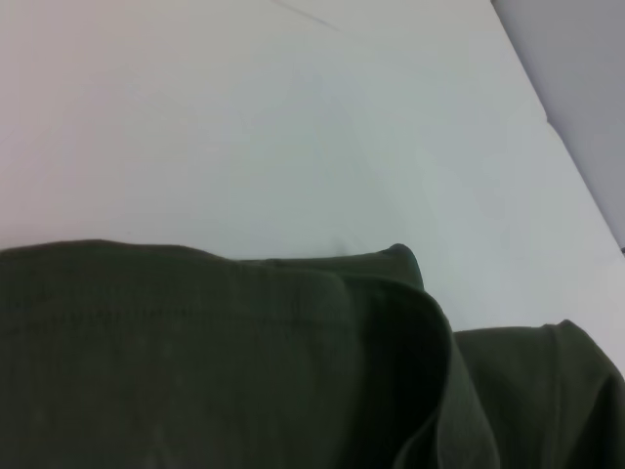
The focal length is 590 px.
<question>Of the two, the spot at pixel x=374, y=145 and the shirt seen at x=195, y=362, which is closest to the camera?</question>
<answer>The shirt seen at x=195, y=362</answer>
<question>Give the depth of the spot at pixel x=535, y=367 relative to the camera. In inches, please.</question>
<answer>Approx. 10.0 inches</answer>
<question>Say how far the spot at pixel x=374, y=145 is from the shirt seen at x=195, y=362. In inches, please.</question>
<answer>Approx. 10.0 inches</answer>
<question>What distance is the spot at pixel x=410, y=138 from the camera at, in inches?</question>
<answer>Approx. 17.2 inches</answer>
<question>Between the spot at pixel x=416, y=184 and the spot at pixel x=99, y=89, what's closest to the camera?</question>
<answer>The spot at pixel x=99, y=89</answer>
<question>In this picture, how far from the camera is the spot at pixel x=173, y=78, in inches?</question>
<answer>Approx. 10.9 inches</answer>
